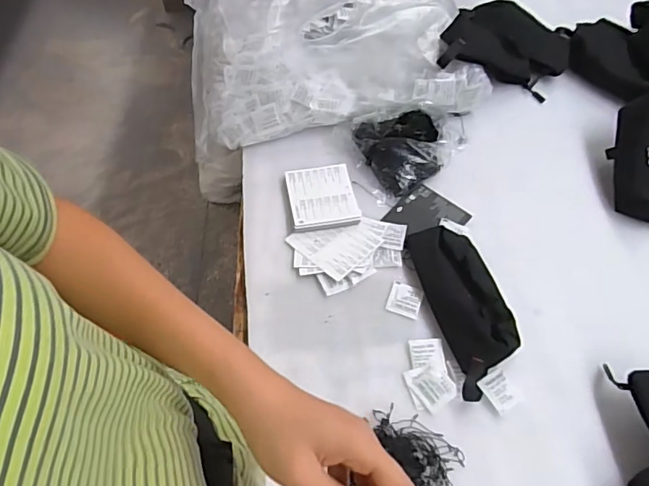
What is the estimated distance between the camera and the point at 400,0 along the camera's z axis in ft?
2.740

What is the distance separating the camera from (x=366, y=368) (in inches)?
22.15

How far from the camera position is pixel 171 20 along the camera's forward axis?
82.69 inches

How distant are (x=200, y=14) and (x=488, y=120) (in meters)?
0.520

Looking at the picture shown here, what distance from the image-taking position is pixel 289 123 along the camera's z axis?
72.6cm

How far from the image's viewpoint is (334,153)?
0.733 m

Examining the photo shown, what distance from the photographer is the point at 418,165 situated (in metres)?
0.696

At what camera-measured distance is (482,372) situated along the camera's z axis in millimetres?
553

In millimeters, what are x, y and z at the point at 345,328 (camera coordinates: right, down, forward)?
(24, 103, 588)

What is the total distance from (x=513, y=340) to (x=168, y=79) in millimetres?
1659

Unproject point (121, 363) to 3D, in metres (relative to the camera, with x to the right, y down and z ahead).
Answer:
(-0.112, 0.067, 0.266)

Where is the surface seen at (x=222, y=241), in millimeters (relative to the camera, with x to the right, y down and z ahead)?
(-318, -3, 1502)

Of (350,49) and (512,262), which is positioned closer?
(512,262)

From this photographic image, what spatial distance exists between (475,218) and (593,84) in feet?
1.189

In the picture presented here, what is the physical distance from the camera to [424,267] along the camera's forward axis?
24.87 inches

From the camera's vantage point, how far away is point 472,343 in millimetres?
566

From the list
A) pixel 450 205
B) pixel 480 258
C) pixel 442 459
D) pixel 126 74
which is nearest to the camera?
pixel 442 459

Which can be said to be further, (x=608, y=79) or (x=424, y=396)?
(x=608, y=79)

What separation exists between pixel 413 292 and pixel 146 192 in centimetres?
127.5

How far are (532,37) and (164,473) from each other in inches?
35.42

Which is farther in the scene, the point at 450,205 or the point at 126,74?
the point at 126,74

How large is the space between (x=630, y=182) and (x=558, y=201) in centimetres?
9.0

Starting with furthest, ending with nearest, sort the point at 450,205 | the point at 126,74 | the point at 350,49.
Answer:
1. the point at 126,74
2. the point at 350,49
3. the point at 450,205
